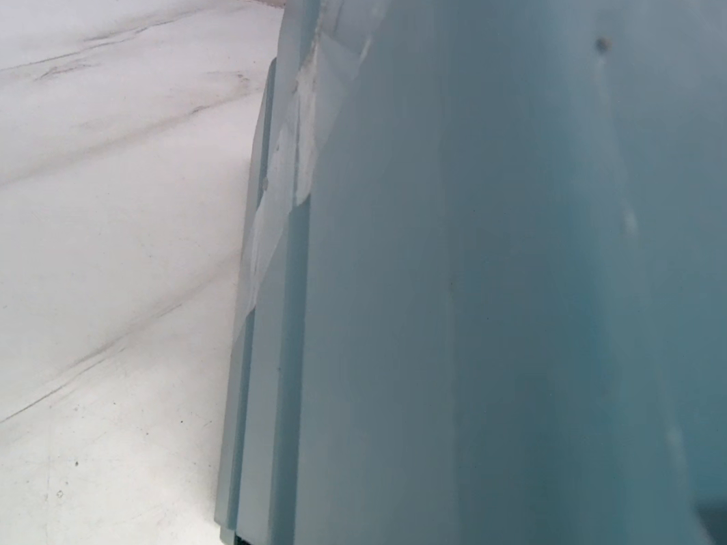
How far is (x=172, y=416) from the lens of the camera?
0.220 m

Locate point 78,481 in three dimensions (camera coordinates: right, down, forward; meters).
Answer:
(-0.124, 0.086, 0.196)

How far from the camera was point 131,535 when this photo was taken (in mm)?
196

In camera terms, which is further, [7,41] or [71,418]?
[7,41]

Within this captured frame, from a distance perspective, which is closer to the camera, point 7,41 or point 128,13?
point 7,41

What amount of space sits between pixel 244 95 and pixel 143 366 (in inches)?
6.81

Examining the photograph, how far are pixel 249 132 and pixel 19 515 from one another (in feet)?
0.722

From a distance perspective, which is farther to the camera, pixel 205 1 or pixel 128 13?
pixel 205 1

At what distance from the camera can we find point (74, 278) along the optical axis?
0.226 metres

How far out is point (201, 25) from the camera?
0.311 m

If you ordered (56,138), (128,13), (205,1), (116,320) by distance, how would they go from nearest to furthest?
(116,320) < (56,138) < (128,13) < (205,1)

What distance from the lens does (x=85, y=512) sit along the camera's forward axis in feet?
0.633

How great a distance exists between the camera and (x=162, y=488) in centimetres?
20.7

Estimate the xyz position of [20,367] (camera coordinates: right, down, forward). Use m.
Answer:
(-0.152, 0.040, 0.204)

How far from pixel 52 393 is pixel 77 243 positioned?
70 mm

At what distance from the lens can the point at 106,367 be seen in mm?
217

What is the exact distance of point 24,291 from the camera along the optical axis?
216mm

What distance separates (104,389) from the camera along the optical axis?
0.214 meters

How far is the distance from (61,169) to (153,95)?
0.067 m

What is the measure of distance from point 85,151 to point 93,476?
156 millimetres

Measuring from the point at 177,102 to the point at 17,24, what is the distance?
8.6 cm

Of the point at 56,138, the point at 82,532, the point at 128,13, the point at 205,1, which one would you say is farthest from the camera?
the point at 205,1

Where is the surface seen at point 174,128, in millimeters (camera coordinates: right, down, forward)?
(-110, -78, 277)
